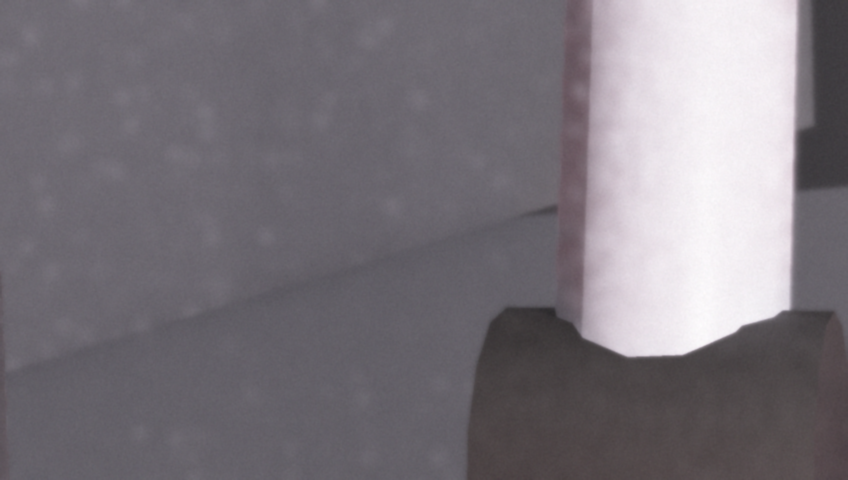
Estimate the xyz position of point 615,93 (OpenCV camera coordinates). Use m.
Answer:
(0.049, -0.037, 0.673)

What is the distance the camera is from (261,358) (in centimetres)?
422.4

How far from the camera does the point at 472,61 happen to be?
513.5 centimetres

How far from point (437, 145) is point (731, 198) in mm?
4407

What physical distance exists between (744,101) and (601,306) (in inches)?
2.49

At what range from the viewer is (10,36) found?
417.0cm

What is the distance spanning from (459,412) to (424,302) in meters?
0.74

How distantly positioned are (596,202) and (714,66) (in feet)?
0.15

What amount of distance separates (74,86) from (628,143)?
368.1 cm

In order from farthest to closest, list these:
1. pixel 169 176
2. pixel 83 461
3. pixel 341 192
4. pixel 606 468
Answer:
pixel 341 192
pixel 169 176
pixel 83 461
pixel 606 468

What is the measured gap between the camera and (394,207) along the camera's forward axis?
196.03 inches

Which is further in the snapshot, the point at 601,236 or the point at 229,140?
the point at 229,140

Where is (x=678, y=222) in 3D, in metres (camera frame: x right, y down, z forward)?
(0.064, -0.004, 0.662)

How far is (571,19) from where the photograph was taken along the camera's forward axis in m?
0.69

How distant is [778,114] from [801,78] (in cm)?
553.8

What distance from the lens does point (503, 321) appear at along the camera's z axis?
0.68 m

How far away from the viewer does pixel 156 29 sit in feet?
14.54

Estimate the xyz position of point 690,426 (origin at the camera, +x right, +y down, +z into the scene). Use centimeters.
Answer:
(6.5, 4.5, 64.5)

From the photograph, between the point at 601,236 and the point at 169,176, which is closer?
the point at 601,236

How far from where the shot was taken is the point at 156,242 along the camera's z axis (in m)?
4.47

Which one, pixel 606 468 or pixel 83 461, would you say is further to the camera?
pixel 83 461

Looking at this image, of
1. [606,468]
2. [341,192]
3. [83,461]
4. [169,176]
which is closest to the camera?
[606,468]

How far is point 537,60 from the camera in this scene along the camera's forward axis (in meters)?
5.31
